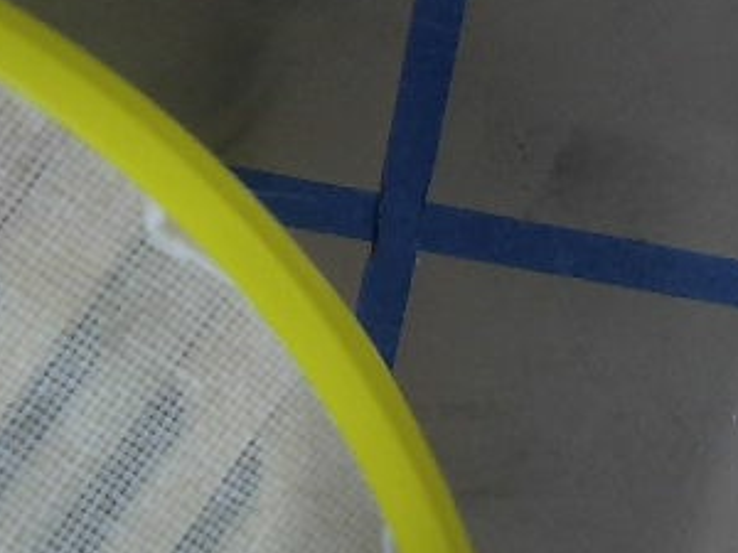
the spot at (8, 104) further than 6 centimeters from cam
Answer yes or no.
yes
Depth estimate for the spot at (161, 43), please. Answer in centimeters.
22.0 centimeters
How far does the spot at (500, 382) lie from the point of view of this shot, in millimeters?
238 millimeters
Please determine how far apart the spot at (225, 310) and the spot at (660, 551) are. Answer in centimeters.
14.7 centimeters
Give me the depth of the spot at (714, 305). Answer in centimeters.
24.0 centimeters
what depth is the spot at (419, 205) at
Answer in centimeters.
23.0 centimeters
